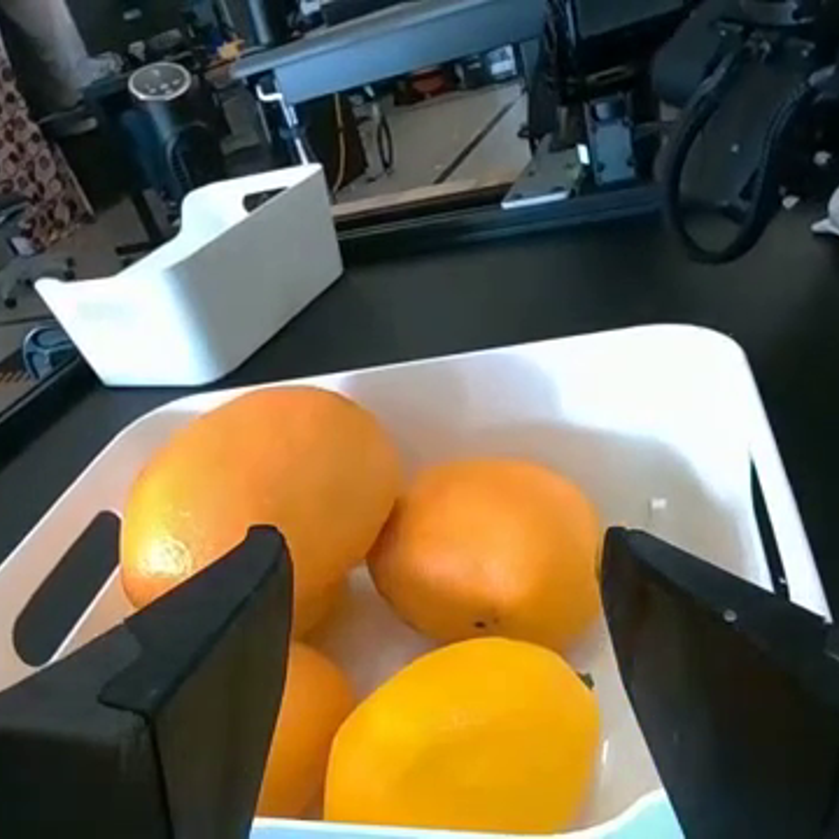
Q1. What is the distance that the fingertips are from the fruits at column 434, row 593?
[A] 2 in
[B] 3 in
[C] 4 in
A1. [C] 4 in

